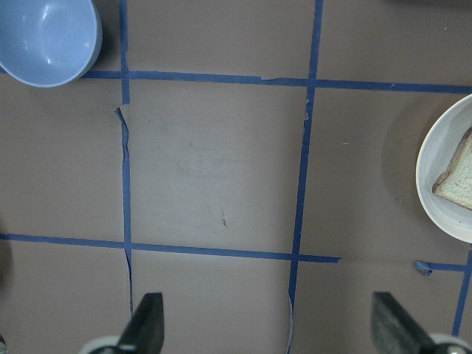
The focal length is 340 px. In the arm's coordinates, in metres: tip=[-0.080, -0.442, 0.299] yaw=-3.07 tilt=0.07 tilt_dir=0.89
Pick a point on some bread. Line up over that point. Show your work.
Bread: pixel (453, 186)
Where the gripper would land: (259, 183)
Error right in the picture ≈ 0.243 m
Error up in the picture ≈ -0.002 m
Picture right, in the arm's axes = (cos(yaw), sin(yaw)) = (cos(-3.07), sin(-3.07)) = (-0.997, -0.072)
Picture up, in the arm's axes = (-sin(yaw), cos(yaw)) = (0.072, -0.997)
Move = error right · picture right + error up · picture up = 0.243 · (-0.997, -0.072) + (-0.002) · (0.072, -0.997) = (-0.242, -0.016) m
Target = tip + move = (-0.080, -0.442) + (-0.242, -0.016) = (-0.322, -0.458) m
Length of the move = √((-0.242)² + (-0.016)²) = 0.243 m
Lined up to begin with (within 0.02 m)? 0.243 ≥ 0.02, so no
